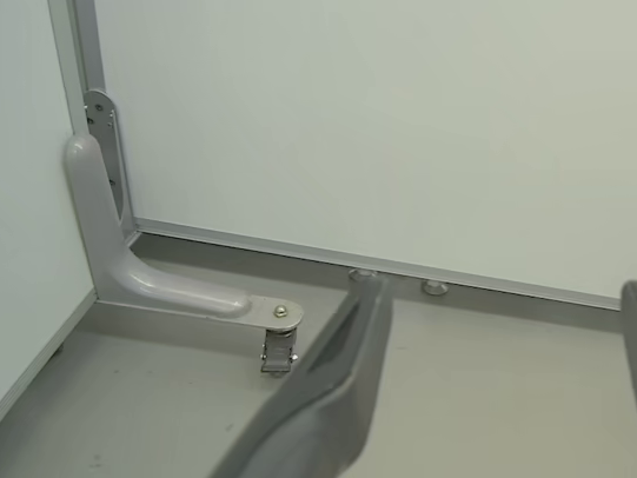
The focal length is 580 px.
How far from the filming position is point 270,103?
0.71 meters

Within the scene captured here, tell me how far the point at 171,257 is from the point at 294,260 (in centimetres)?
16.8

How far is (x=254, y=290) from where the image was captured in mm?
855

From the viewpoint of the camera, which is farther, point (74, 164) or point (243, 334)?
point (243, 334)

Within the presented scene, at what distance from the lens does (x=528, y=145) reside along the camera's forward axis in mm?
653

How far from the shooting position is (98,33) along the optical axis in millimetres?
719

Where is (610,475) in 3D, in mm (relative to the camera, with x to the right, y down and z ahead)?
(339, 281, 592)

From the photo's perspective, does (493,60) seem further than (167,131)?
No

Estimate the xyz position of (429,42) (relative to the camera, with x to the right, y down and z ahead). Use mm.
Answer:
(119, -210, 627)

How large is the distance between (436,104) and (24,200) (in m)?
0.41

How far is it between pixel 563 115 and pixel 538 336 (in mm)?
336

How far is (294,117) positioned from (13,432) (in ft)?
1.47

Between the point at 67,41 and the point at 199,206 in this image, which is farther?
the point at 199,206

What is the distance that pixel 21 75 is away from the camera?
1.836ft

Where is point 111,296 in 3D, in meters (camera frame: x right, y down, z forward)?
(-0.222, 0.067, 0.717)

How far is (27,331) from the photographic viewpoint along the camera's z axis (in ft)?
2.00

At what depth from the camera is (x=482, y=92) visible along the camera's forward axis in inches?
25.10

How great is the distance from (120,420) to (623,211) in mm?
637

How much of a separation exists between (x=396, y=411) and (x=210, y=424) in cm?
20.9

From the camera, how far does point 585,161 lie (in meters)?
0.64

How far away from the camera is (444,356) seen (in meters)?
0.76
